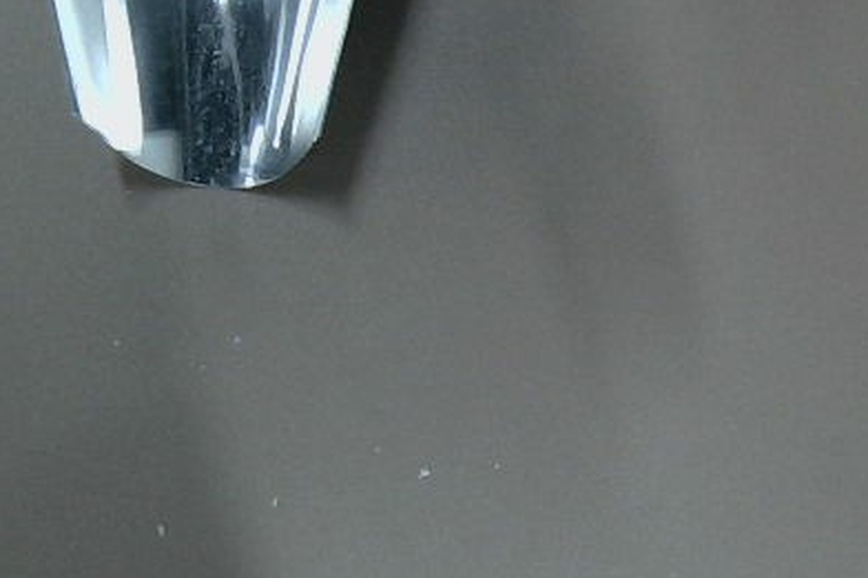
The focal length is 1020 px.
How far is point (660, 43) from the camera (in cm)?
30.9
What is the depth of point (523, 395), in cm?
31.4
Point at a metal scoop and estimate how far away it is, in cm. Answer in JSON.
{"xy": [213, 14], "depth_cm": 28.6}
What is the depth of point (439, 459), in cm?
31.4
